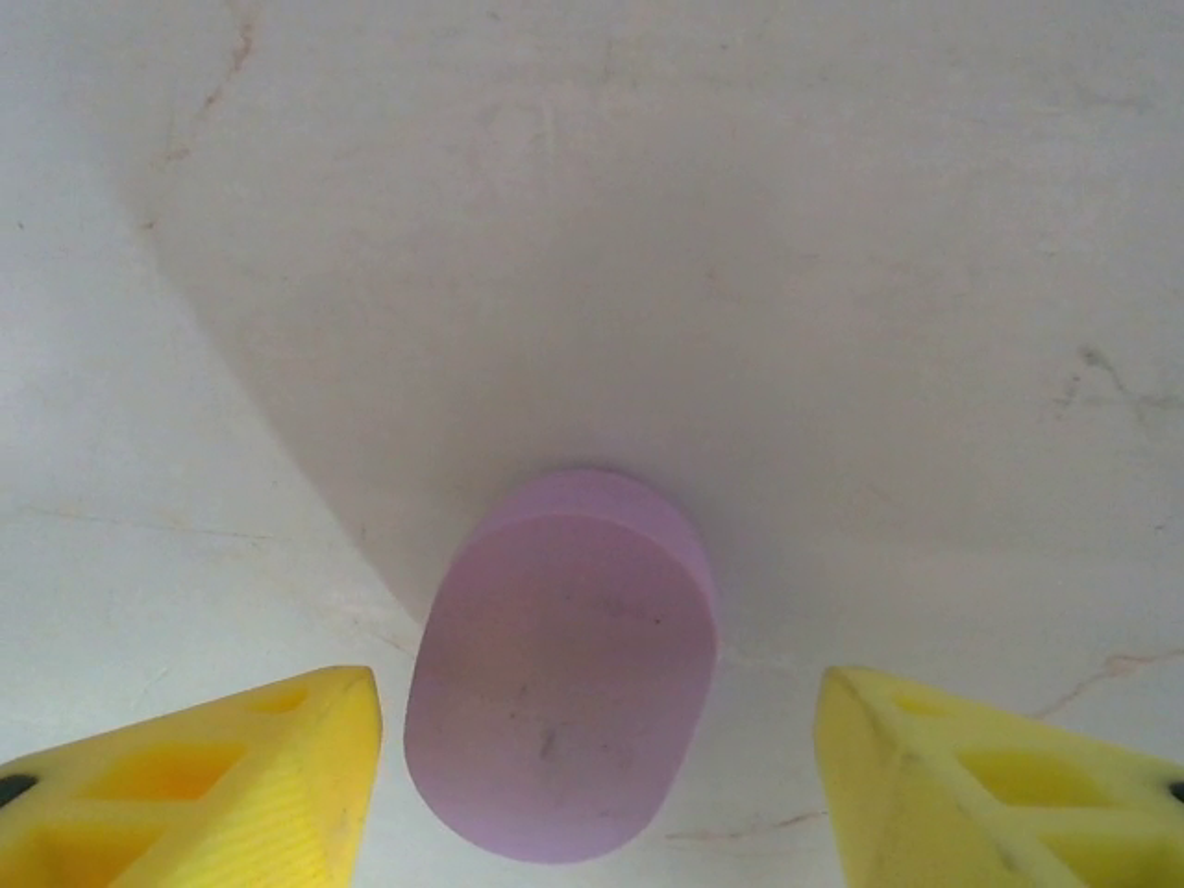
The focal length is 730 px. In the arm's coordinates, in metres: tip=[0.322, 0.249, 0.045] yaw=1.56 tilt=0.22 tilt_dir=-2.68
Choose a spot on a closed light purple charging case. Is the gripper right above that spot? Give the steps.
Closed light purple charging case: at (565, 685)
Where the gripper would land: (599, 698)
Gap right in the picture ≈ -0.005 m
Gap up in the picture ≈ 0.002 m
Picture right, in the arm's axes = (cos(yaw), sin(yaw)) = (cos(1.56), sin(1.56)) = (0.011, 1.000)
Picture up, in the arm's axes = (-sin(yaw), cos(yaw)) = (-1.000, 0.011)
Move = gap right × picture right + gap up × picture up = -0.005 × (0.011, 1.000) + 0.002 × (-1.000, 0.011) = (-0.002, -0.005) m
New position = tip + move = (0.322, 0.249) + (-0.002, -0.005) = (0.320, 0.244) m
Distance to move = √((-0.002)² + (-0.005)²) = 0.005 m
Lined up (within 0.02 m)? 0.005 < 0.02, so yes
